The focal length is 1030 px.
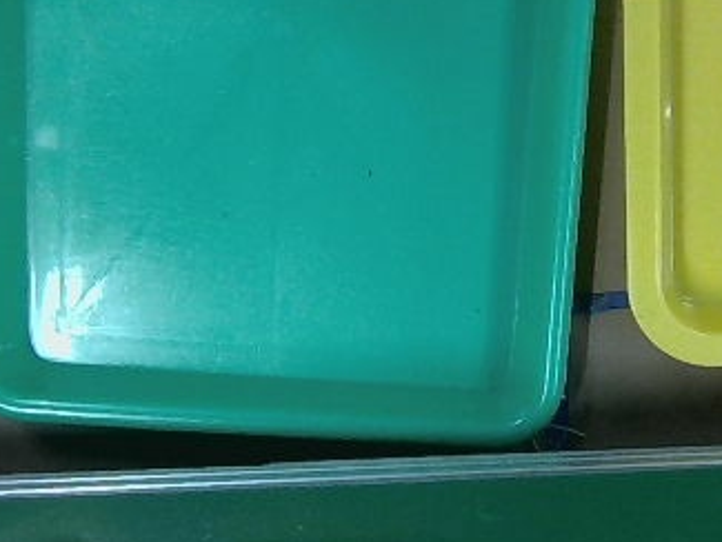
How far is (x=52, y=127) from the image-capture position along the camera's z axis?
1.499 feet

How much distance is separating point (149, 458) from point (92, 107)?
0.15 metres

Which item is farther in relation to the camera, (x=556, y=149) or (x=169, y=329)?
(x=169, y=329)

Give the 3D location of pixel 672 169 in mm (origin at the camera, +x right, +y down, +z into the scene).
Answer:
(132, -44, 432)

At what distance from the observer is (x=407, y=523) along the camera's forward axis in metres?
0.39

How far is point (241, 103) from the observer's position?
1.474 feet

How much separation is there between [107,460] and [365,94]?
0.20 m

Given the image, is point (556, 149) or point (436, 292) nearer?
point (556, 149)

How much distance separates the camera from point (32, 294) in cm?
46.4

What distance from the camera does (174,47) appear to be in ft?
1.48

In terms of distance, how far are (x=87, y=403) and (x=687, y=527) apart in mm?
250

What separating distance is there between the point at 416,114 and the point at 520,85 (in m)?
0.04

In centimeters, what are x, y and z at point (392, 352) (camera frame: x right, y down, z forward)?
(1.3, 3.5, 45.3)

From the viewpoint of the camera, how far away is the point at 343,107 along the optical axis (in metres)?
0.45

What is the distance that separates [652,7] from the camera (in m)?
0.40

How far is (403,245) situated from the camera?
1.472 feet

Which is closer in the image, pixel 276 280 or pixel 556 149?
pixel 556 149

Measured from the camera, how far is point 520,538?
38.8 cm

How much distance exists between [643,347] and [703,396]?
36 millimetres

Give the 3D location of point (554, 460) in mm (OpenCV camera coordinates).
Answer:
(75, 74, 393)

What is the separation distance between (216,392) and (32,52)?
158 mm
